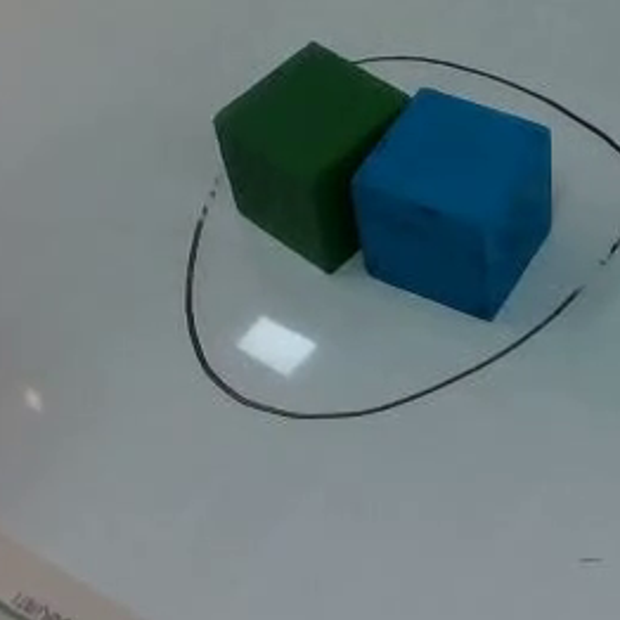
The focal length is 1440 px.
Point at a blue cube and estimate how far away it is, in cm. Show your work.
Location: (455, 183)
Endpoints: (416, 294), (487, 108)
Apparent size = sqrt((487 - 416)^2 + (294 - 108)^2) = 199 px
Physical size: about 6.7 cm
Depth = focal length * physical size / apparent size = 1440 * 6.7 / 199 = 48.5 cm
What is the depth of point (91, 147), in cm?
55.5
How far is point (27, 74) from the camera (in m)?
0.585
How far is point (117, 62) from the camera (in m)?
0.589
